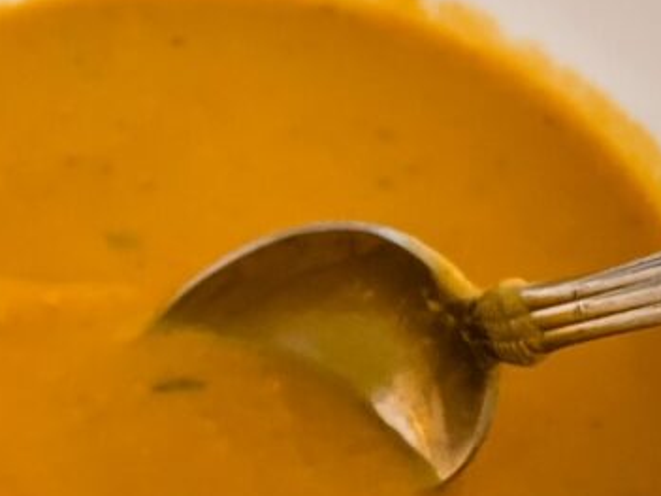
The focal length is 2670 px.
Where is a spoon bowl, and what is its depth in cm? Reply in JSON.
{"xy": [362, 329], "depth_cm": 38.6}
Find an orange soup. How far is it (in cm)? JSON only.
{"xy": [117, 453], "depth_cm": 38.2}
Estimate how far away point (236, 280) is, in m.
0.396
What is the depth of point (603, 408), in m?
0.387
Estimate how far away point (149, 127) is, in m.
0.428
